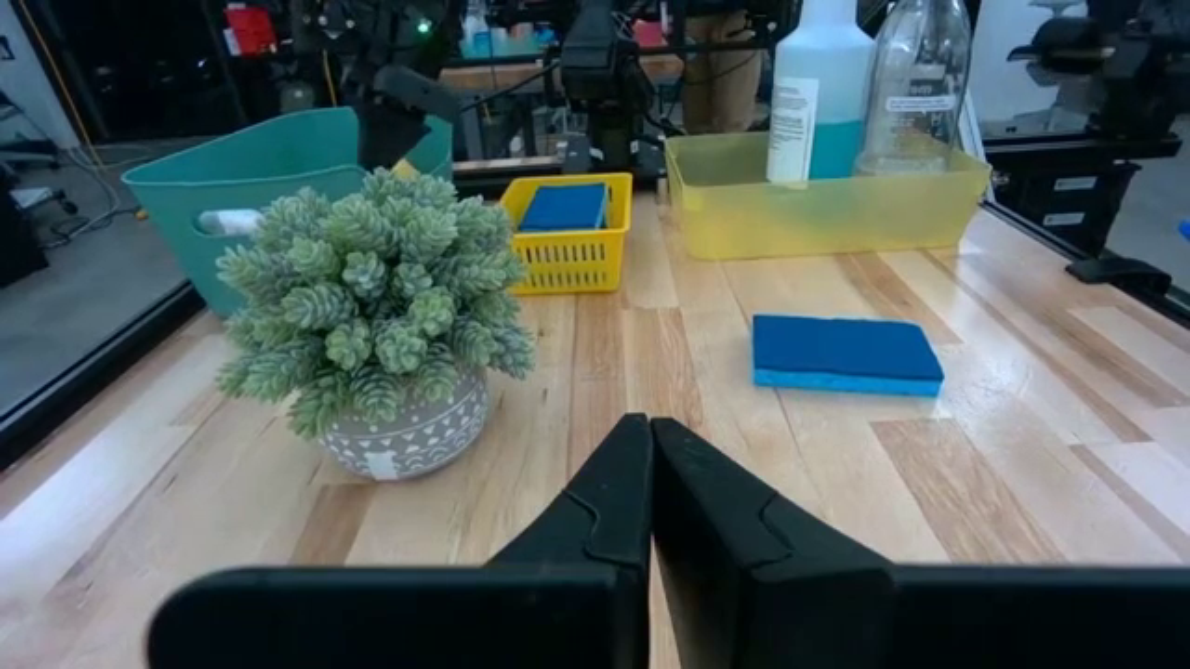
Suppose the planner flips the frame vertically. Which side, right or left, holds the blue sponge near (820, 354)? right
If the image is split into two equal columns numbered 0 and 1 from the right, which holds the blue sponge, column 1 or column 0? column 0
